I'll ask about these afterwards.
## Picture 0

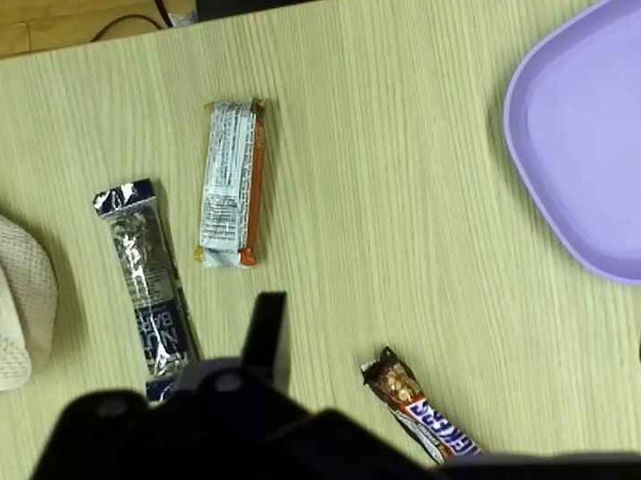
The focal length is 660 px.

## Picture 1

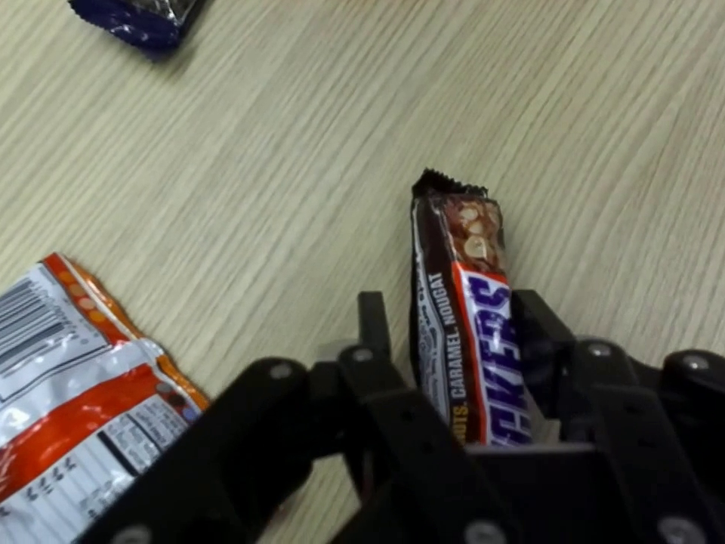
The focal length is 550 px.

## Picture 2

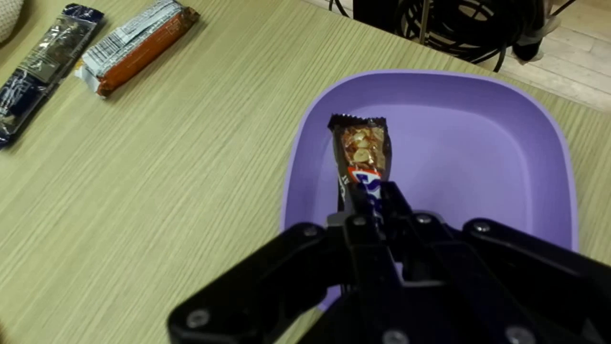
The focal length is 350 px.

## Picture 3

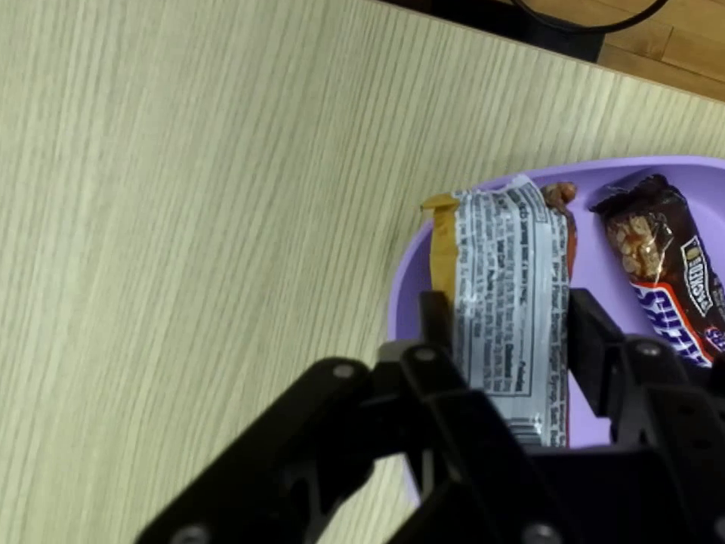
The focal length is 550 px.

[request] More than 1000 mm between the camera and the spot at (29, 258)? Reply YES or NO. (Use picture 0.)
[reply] NO
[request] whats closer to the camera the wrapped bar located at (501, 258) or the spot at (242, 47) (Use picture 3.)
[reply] The wrapped bar located at (501, 258)
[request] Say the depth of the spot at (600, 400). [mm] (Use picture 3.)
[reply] ~133 mm
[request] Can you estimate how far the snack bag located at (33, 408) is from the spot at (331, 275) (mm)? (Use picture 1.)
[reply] ~103 mm
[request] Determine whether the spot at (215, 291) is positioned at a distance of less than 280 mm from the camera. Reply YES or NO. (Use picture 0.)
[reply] NO
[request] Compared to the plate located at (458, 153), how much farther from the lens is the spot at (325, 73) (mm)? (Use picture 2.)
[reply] ~43 mm
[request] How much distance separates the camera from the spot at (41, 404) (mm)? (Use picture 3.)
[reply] ~287 mm
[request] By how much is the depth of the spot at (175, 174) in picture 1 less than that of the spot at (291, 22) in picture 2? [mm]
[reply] 122 mm
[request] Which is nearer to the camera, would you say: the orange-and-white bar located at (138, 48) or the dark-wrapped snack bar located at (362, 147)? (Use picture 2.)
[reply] The dark-wrapped snack bar
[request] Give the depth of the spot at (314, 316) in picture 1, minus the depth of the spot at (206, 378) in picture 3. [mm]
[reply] -78 mm
